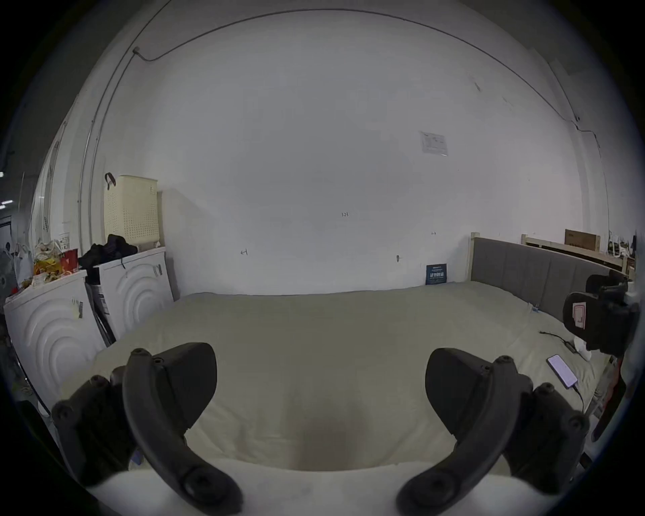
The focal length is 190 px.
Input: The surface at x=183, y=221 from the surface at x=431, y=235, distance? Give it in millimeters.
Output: 1711
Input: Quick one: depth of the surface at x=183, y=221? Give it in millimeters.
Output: 1103
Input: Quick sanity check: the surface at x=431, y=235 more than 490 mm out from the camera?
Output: yes
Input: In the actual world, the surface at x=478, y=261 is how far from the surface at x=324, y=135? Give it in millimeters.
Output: 1308
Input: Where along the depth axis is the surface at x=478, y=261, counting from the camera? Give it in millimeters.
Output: 1021
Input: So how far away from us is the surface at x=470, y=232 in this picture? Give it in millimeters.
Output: 1130
